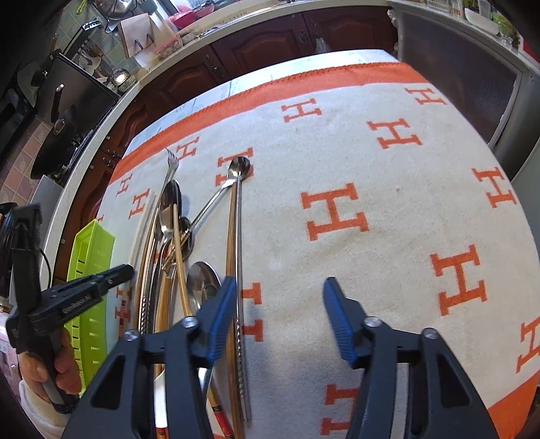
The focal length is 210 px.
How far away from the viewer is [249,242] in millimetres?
173

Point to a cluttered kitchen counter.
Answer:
(152, 40)

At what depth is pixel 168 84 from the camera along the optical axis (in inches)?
24.89

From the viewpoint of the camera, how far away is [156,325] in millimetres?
170

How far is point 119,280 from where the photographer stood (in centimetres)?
17.9

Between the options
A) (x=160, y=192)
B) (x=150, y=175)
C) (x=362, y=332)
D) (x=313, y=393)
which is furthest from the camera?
(x=150, y=175)

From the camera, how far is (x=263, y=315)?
145mm

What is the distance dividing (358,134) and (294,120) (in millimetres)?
80

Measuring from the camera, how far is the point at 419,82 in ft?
0.627

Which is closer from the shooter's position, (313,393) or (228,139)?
(313,393)

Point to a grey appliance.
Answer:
(473, 78)

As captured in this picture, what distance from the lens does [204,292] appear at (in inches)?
6.11

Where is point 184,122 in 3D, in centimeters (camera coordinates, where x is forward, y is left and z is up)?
(32.3, 18.0, 20.8)

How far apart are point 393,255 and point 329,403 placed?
115 mm

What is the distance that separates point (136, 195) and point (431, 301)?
39.5 centimetres

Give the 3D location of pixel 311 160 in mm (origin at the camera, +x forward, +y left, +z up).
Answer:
(187, -30, 68)

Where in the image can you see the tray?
[89,270]

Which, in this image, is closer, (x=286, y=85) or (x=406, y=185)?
(x=406, y=185)

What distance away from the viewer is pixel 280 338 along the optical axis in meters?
0.134

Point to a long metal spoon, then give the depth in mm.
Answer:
(238,243), 175 mm

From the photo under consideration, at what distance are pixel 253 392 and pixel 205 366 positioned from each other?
9.6 cm
